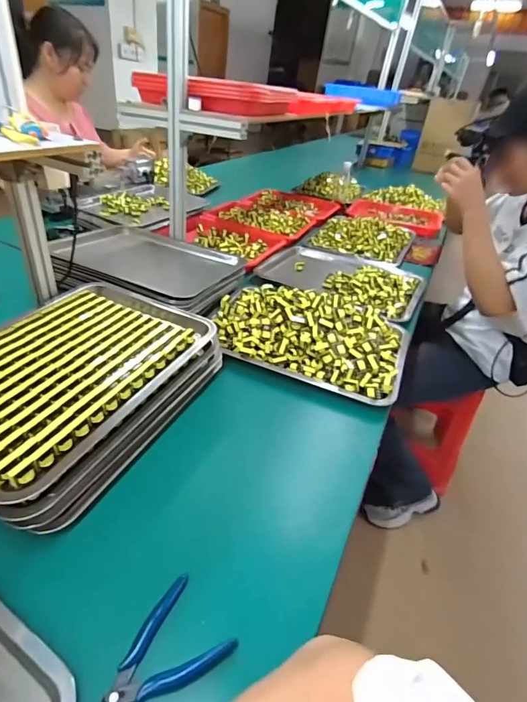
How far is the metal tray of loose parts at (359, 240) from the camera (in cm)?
118.5
